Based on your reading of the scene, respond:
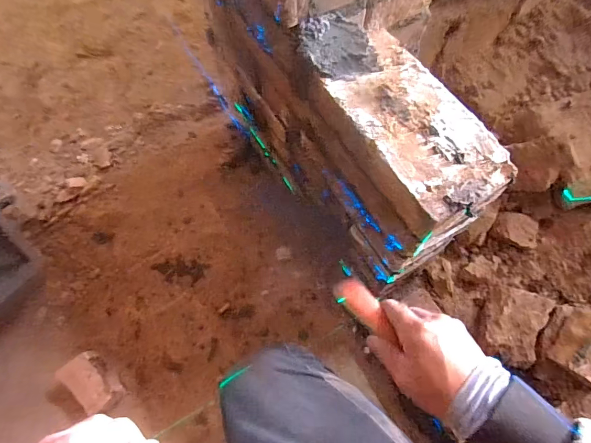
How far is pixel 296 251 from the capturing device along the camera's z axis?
32.71 inches

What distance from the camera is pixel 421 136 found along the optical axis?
1.259 ft

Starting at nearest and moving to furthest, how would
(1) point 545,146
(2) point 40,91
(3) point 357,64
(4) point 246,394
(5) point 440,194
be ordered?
(5) point 440,194
(3) point 357,64
(4) point 246,394
(1) point 545,146
(2) point 40,91

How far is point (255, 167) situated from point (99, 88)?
508 millimetres

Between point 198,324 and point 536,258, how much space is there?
2.309 feet

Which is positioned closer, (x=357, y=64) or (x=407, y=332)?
(x=407, y=332)

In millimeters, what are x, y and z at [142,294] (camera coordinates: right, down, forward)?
(-316, 150, 821)

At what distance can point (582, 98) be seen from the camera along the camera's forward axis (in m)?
0.82

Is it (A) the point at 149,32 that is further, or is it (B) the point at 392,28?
(A) the point at 149,32

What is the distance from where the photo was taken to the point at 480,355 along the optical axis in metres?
0.37

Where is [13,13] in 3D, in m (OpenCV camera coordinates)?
(-0.844, -0.624, 1.181)

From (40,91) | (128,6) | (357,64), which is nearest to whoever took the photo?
(357,64)

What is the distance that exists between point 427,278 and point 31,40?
1233 millimetres

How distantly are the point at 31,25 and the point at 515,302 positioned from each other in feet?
4.74

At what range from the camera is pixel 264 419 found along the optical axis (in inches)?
19.02

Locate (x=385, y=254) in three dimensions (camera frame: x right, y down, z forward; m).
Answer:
(0.114, 0.041, 0.497)

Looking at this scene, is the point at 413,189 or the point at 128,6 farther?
the point at 128,6

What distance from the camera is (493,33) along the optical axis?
896 millimetres

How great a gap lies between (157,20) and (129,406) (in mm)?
1010

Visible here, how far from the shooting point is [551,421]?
1.048ft

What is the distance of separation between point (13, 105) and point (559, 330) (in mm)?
1374

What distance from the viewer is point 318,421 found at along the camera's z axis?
0.47 meters

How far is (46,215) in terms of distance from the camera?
889 mm
